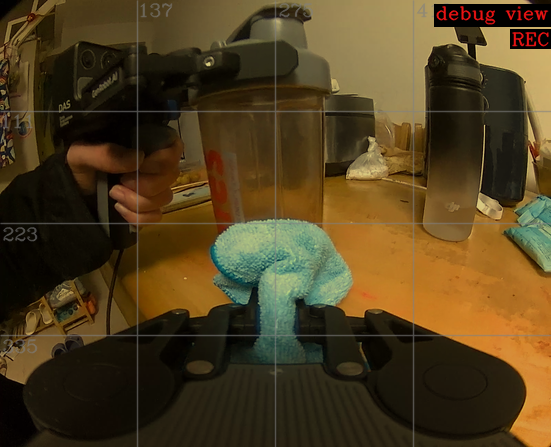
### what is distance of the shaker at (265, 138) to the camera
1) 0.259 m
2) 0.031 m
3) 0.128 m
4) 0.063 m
3)

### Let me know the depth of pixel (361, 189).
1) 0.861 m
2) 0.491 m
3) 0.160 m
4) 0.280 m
2)

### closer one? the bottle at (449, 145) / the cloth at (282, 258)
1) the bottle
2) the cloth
2)

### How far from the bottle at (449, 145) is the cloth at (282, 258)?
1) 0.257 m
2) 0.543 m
1)

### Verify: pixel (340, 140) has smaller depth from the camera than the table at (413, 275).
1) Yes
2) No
2)

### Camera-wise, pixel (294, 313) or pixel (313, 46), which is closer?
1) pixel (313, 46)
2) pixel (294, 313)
2)

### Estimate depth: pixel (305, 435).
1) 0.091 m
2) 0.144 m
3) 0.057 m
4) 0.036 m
4)

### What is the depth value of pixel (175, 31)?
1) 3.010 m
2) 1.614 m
2)

